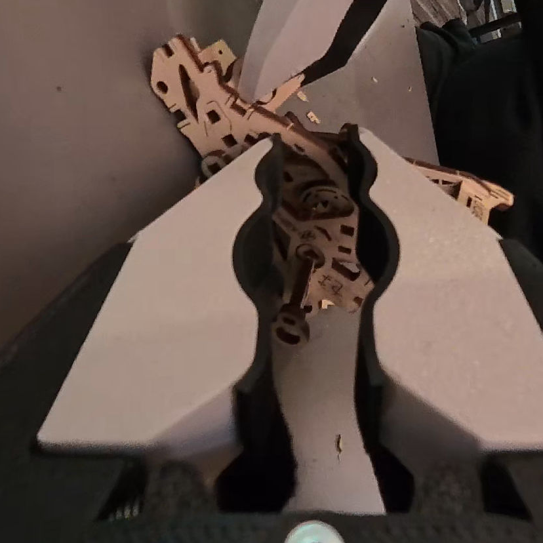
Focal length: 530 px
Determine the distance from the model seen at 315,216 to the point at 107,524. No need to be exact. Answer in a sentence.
Taking depth into account, the model seen at 315,216 and the point at 107,524 are 10 cm apart.

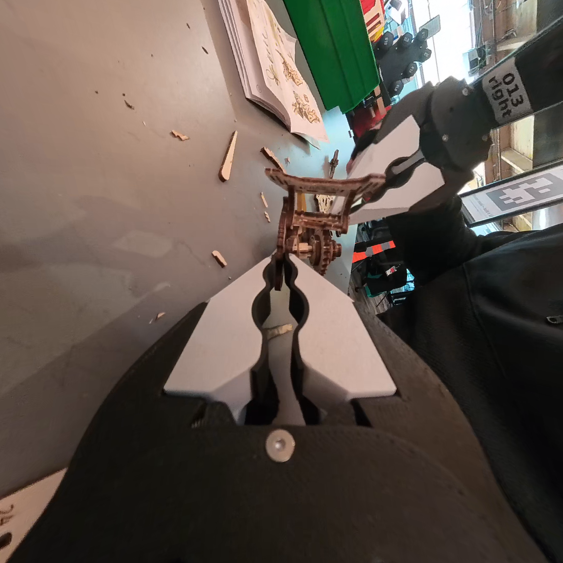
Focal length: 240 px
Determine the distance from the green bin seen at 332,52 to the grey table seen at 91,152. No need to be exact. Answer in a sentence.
Taking depth into account, the green bin seen at 332,52 and the grey table seen at 91,152 are 49 cm apart.

